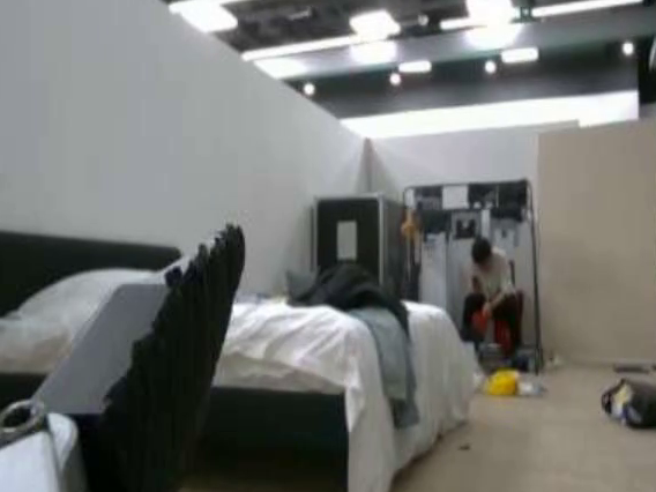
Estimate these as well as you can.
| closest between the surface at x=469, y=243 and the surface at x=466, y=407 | the surface at x=466, y=407 |
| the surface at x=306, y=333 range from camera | 209 cm |
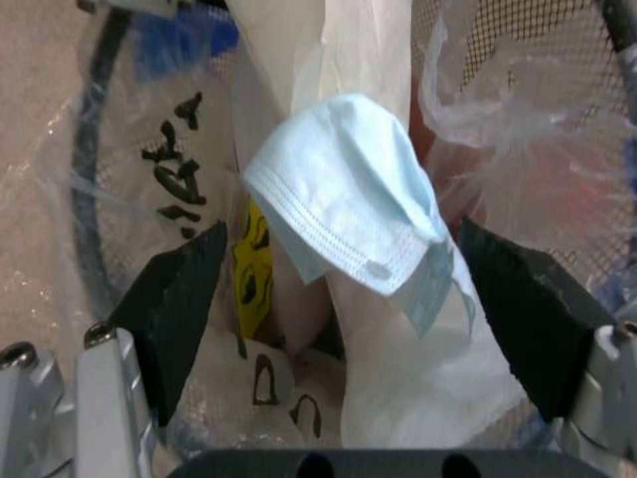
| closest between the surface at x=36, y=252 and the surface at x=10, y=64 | the surface at x=36, y=252 |
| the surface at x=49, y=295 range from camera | 47 cm |
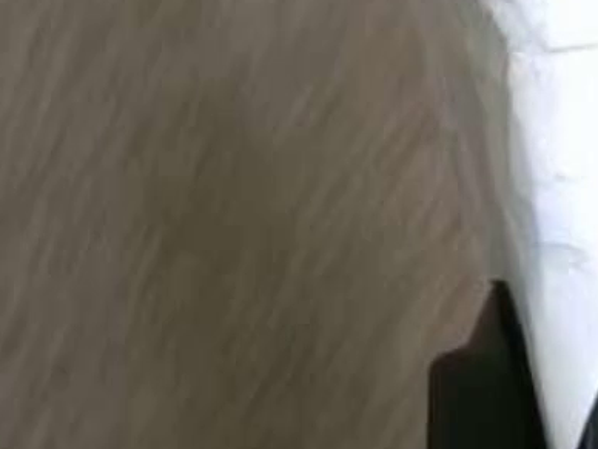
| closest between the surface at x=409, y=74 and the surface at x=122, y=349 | the surface at x=122, y=349 |
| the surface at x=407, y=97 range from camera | 19 cm |
